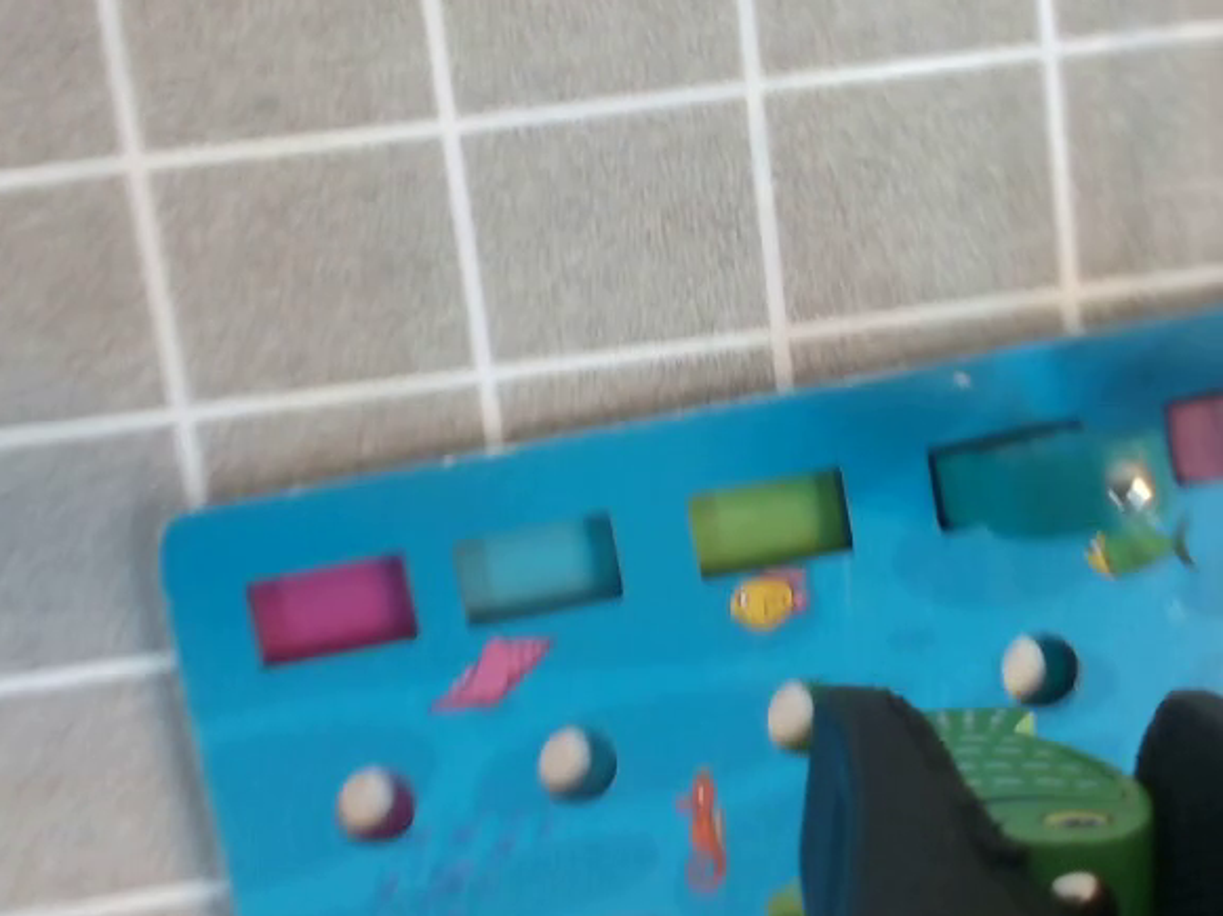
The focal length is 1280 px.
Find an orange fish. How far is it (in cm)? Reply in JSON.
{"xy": [706, 868], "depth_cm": 20.7}
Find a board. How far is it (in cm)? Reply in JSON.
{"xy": [571, 573], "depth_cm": 20.2}
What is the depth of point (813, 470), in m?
0.20
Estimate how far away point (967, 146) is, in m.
0.20
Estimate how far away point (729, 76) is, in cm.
20.1
